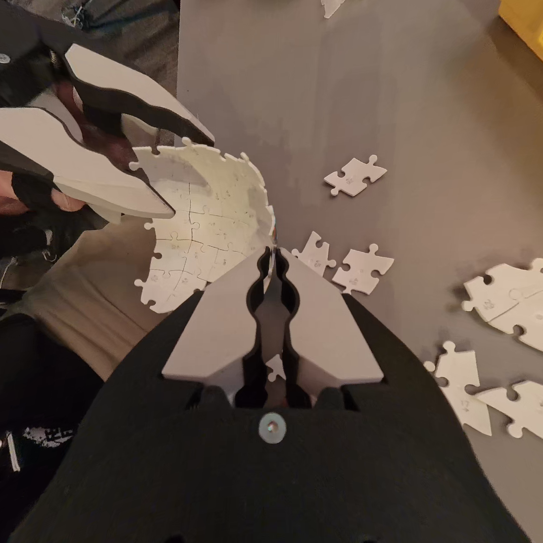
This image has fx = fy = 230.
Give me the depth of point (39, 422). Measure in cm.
Estimated at 18.6 cm.
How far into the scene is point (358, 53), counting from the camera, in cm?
About 19.2 cm.
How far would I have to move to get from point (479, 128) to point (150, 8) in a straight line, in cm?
~270.2 cm
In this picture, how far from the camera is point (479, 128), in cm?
14.7 cm from the camera.
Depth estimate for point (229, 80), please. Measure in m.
It's roughly 0.261 m from the lens.
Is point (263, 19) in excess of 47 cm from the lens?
no
